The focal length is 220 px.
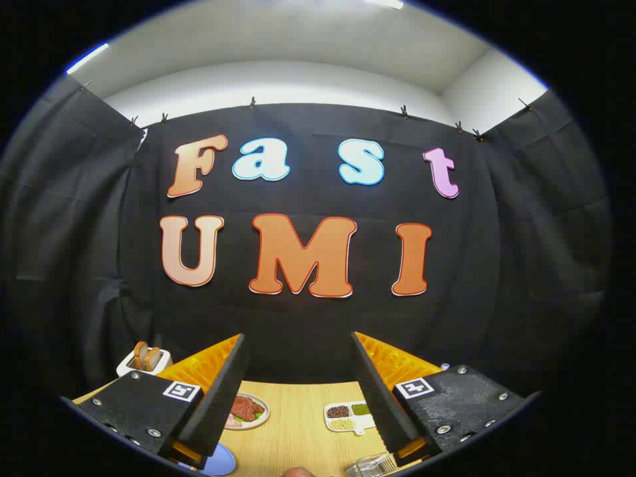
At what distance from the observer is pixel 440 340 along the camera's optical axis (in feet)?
2.28

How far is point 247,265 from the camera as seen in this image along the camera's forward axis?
0.70 metres

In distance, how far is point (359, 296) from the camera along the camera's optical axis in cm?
69.5

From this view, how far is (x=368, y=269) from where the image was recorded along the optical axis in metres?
0.70

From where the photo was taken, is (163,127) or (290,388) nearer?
(290,388)

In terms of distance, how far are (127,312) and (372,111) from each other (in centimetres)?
154.9

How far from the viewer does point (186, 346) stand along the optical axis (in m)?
0.67

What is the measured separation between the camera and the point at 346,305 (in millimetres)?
691

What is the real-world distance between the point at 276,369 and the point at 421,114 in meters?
1.50

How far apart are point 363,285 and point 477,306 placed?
0.57 metres

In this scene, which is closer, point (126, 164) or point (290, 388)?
point (290, 388)

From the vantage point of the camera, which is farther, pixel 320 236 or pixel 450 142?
pixel 450 142

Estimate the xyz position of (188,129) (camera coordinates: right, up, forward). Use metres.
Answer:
(-0.597, 0.611, 0.775)

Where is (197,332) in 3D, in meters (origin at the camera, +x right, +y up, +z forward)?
(-0.467, -0.420, 0.679)

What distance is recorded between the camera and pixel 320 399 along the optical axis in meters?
0.46

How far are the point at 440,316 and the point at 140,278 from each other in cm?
126.9

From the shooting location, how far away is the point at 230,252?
0.71 metres

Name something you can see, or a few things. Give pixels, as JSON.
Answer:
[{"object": "wire cutlery holder", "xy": [370, 466]}, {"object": "blue plate", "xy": [220, 461]}]
